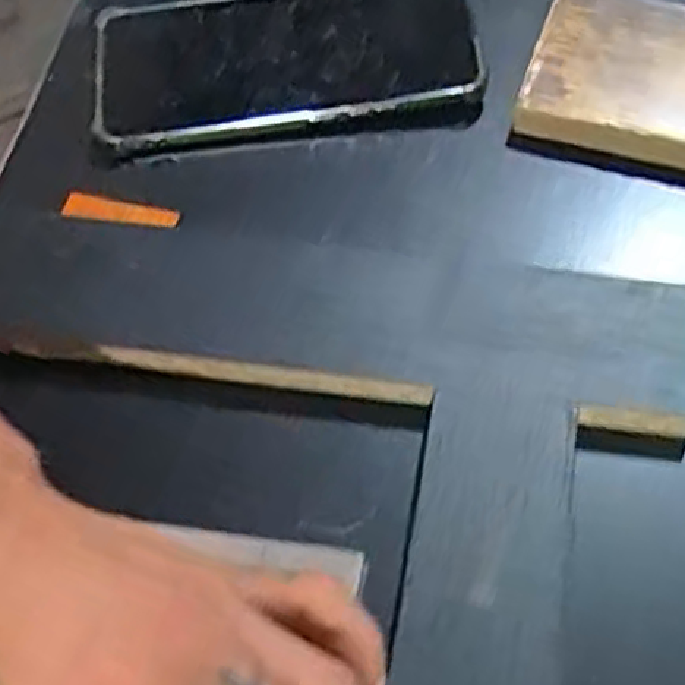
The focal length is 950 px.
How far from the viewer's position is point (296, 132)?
40.1cm

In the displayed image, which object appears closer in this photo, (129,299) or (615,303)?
(615,303)

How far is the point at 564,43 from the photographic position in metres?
0.391

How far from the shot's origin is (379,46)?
0.407 meters

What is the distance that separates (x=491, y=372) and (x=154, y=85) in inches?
7.97

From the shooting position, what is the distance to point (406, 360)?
336 millimetres

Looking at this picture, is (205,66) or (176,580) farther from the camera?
(205,66)

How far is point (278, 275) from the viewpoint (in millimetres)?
360

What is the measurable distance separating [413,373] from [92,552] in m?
0.122

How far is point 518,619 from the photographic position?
0.370m

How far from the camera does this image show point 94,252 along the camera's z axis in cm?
38.3

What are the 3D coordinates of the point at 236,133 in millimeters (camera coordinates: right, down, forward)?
(-44, -87, 402)

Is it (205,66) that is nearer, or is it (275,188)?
(275,188)

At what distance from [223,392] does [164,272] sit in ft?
0.184

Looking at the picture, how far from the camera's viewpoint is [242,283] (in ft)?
1.192

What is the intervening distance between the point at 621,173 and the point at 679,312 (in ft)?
0.266

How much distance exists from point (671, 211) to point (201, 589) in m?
0.235

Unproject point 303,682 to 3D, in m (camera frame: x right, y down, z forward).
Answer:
(-0.010, 0.091, 0.255)

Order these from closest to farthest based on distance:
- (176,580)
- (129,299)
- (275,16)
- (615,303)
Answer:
(176,580) → (615,303) → (129,299) → (275,16)

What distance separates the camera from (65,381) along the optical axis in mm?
361

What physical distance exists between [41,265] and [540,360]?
0.651 ft

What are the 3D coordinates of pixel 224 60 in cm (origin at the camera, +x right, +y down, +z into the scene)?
(-5.2, -12.5, 42.9)

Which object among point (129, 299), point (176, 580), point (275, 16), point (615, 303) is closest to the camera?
point (176, 580)
